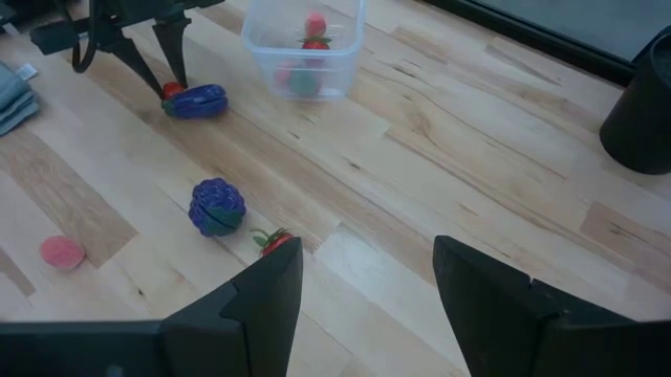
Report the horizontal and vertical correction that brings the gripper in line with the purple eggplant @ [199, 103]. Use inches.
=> Translate 6.5 inches left and 0.5 inches up.
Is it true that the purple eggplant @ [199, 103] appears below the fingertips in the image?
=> No.
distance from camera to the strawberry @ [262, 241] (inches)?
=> Its depth is about 12.2 inches.
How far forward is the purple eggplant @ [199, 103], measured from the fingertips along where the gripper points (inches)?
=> Roughly 11.7 inches.
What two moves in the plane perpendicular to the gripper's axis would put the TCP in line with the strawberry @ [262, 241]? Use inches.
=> You'd move 3.1 inches left and 3.8 inches down.
